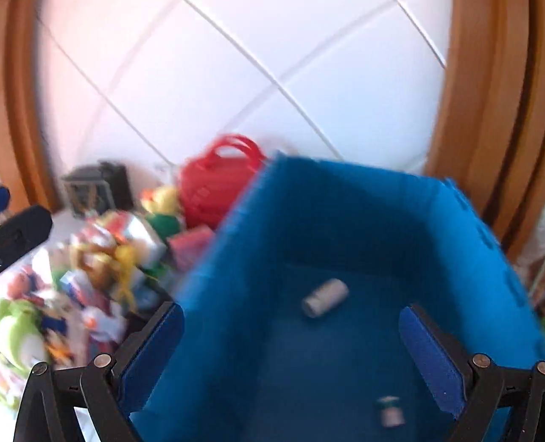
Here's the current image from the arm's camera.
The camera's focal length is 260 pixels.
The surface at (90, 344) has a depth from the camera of 372 mm.
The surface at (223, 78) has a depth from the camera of 650 mm.
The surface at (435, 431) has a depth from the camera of 261 mm.
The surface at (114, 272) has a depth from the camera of 481 mm.
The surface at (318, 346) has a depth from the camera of 488 mm.
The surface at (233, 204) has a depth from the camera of 671 mm.
